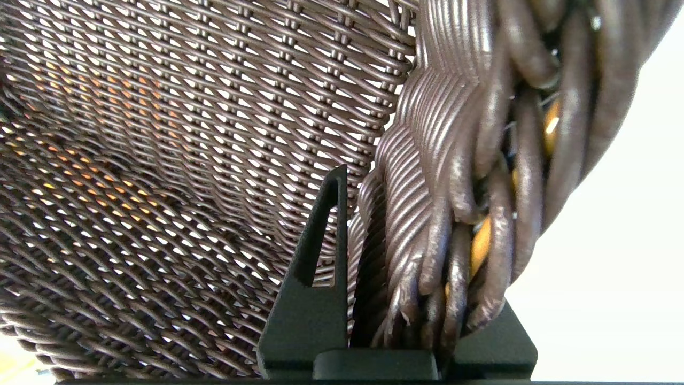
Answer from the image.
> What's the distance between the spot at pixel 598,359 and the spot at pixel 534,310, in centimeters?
approximately 5.8 cm
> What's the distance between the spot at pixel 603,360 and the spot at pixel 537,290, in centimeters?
approximately 7.3 cm
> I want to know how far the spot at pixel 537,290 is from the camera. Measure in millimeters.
approximately 283 mm
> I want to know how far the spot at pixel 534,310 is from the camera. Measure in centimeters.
approximately 29.2 cm
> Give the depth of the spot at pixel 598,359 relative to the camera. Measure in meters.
approximately 0.277 m
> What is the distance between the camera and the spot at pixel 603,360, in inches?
approximately 10.8 in
